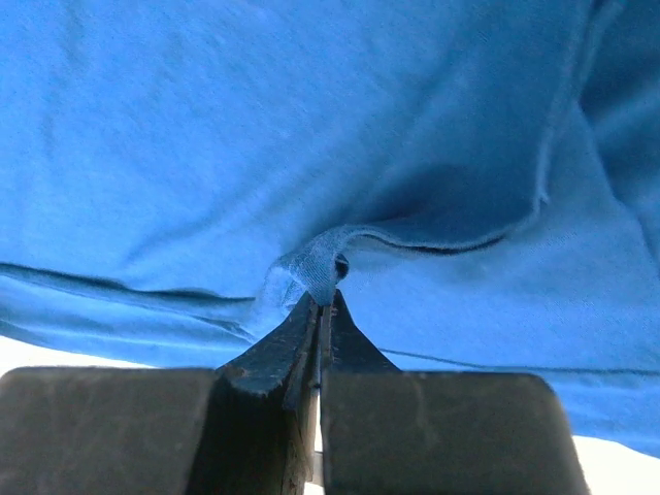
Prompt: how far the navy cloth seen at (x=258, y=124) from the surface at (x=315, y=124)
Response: 22 mm

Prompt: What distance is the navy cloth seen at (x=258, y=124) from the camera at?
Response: 148 mm

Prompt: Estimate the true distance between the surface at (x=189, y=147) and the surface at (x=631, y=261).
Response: 172 mm

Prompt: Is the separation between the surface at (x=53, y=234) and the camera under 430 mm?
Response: yep

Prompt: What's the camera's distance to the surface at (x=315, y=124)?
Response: 142 mm

